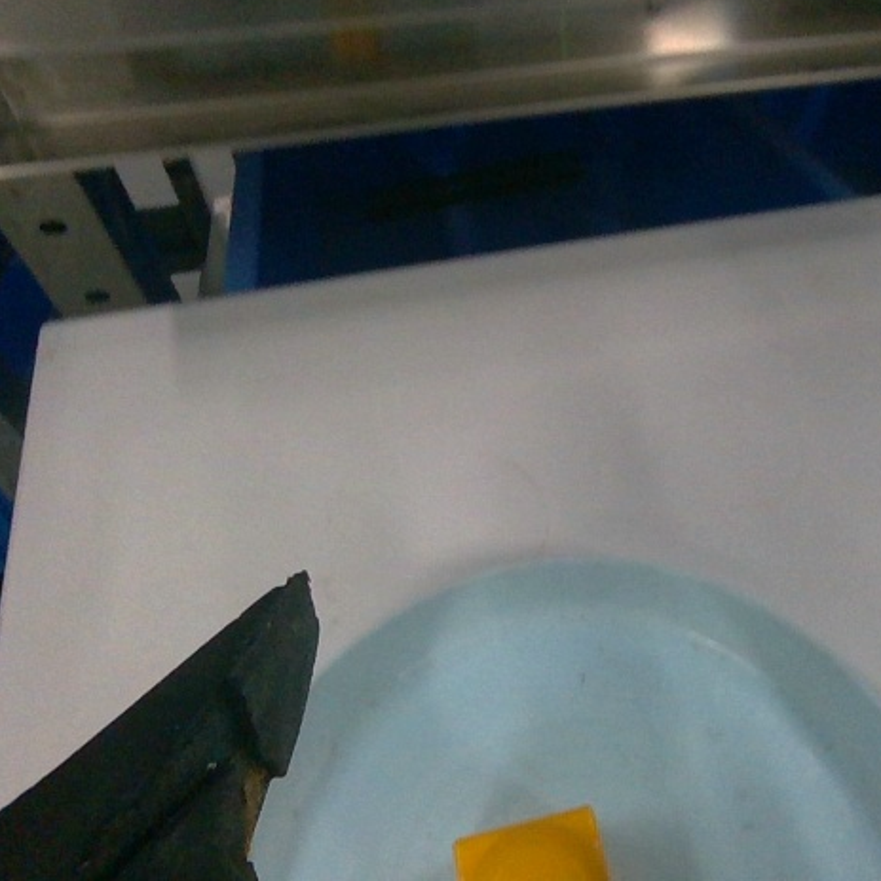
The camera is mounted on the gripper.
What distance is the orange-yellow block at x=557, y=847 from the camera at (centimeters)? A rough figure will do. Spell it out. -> fourteen centimetres
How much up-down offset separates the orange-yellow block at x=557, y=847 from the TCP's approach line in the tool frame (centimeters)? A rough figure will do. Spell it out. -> down seven centimetres
